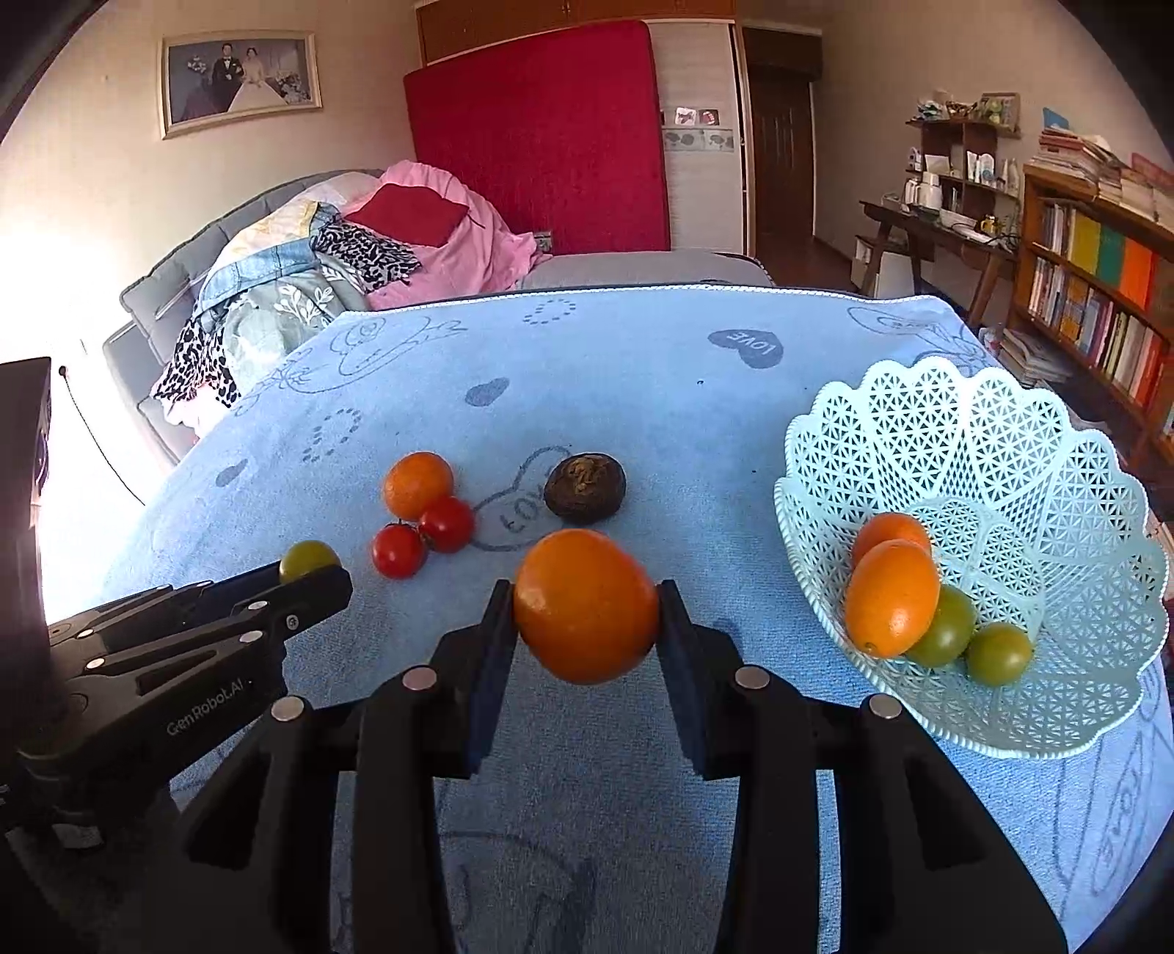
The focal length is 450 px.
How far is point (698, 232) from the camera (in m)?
2.83
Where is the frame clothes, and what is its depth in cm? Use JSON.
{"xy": [308, 285], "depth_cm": 88.5}
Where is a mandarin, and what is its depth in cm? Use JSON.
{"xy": [419, 485], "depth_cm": 22.3}
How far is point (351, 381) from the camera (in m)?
0.38
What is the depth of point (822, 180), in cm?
355.6
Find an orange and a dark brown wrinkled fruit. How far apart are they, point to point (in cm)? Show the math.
Orange: pixel (585, 606), depth ~ 10.1 cm
Dark brown wrinkled fruit: pixel (585, 486), depth ~ 21.8 cm
Gap across the image ~ 2.6 cm
Depth gap = 21.8 - 10.1 = 11.7 cm
Total distance = sqrt(gap across the image**2 + depth gap**2) = sqrt(2.6**2 + 11.7**2) = 12.0 cm
